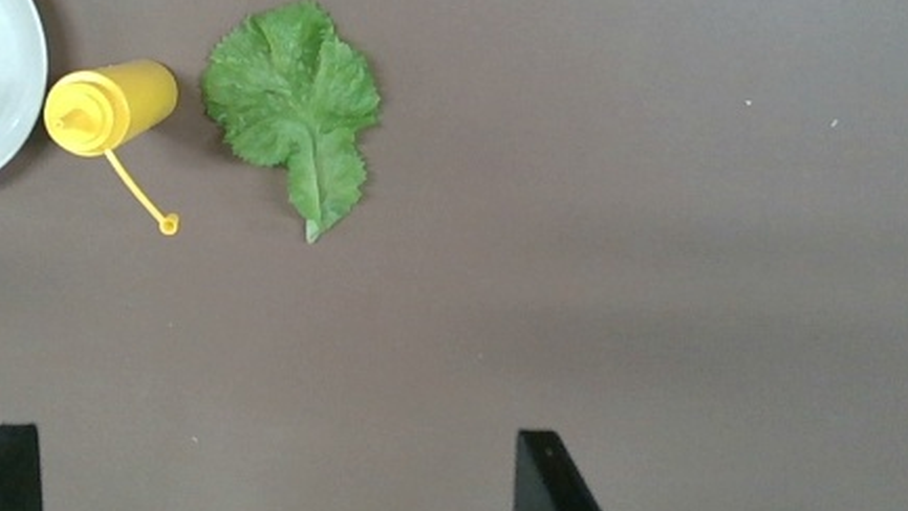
**left or right: which way does the yellow squeeze bottle go to reach the green lettuce leaf?**
Right.

**Is the green lettuce leaf narrow enough to go between the gripper's fingers at their full opening of 8 cm? (yes/no)**
No.

